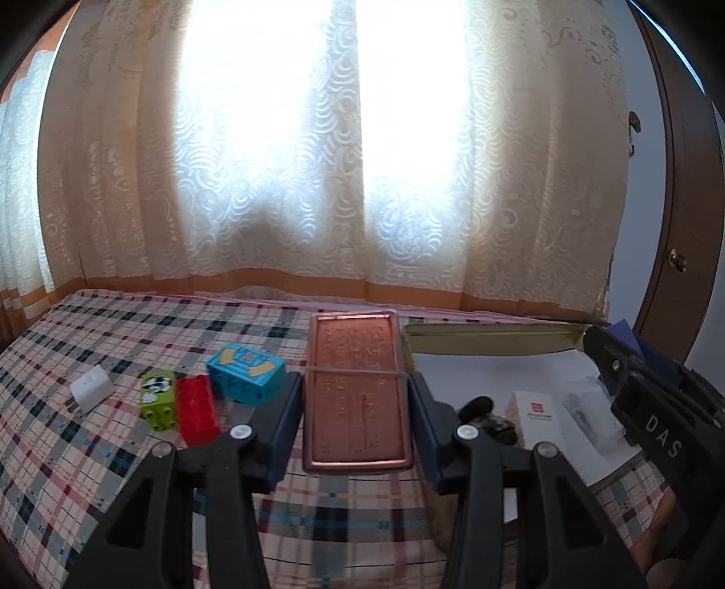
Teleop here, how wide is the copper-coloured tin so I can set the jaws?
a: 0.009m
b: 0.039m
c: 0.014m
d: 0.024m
b
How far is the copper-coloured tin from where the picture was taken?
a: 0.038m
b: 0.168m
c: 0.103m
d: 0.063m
c
